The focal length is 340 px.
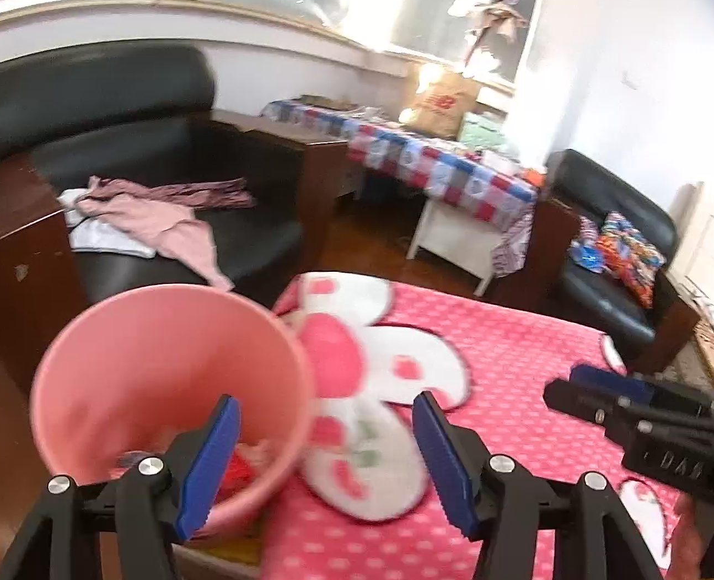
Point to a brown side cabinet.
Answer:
[11, 258]

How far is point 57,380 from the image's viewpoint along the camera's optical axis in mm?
185

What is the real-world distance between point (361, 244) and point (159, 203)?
1038 millimetres

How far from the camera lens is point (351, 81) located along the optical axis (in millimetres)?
1969

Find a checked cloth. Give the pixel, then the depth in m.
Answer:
(441, 170), 1.276 m

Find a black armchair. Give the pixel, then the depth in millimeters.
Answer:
[155, 170], 810 millimeters

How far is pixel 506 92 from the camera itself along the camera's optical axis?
155.8 centimetres

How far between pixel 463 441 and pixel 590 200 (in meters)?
1.810

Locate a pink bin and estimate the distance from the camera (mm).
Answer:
(155, 369), 308 mm

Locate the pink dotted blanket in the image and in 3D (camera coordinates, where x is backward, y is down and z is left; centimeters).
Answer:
[497,380], at (-34.9, 9.8, -15.9)

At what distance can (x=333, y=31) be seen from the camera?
56.74 inches

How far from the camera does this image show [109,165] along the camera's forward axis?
0.686m

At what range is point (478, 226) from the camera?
4.408 feet

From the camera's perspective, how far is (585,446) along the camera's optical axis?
29.9 cm

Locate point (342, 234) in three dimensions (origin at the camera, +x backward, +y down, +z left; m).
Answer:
(-1.614, -0.268, 0.069)

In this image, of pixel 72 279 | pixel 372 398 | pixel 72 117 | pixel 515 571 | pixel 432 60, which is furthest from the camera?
pixel 432 60

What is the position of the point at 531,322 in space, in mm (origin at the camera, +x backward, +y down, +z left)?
(-440, 42, -251)

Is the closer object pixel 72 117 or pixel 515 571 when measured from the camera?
pixel 515 571

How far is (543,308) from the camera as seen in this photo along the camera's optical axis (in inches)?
48.29

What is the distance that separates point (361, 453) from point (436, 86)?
5.629 feet

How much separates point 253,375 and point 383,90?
2.251 meters

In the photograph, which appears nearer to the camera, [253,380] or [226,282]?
[253,380]
